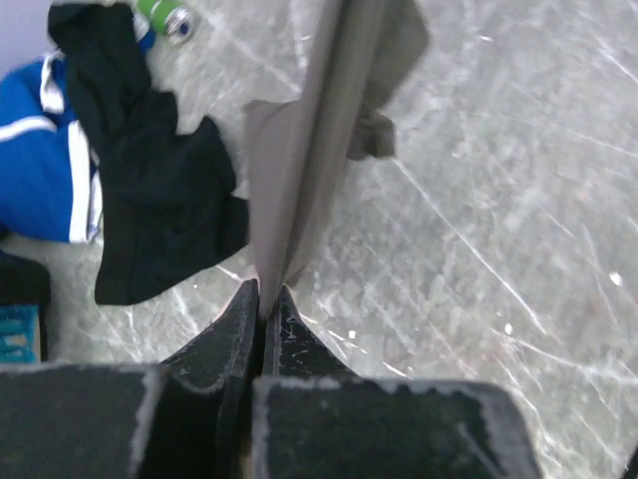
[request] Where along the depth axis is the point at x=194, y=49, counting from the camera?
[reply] about 47.0 cm
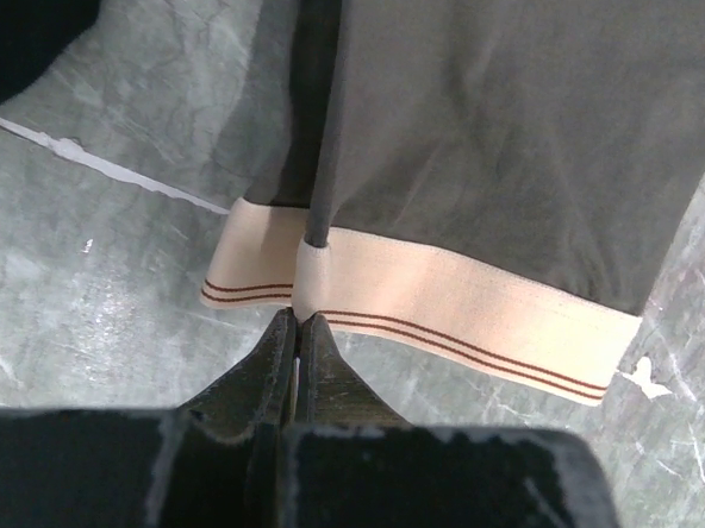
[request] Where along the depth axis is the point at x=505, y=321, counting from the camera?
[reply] about 19.1 cm
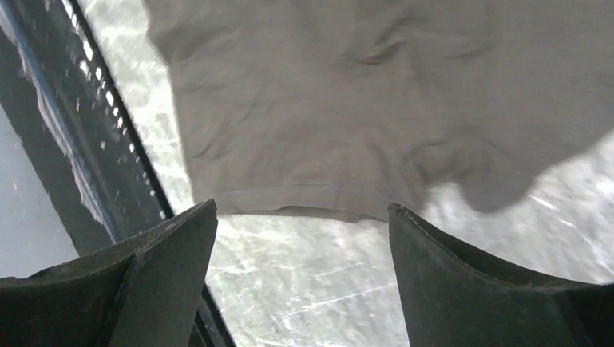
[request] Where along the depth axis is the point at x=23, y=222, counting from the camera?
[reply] about 35.0 cm
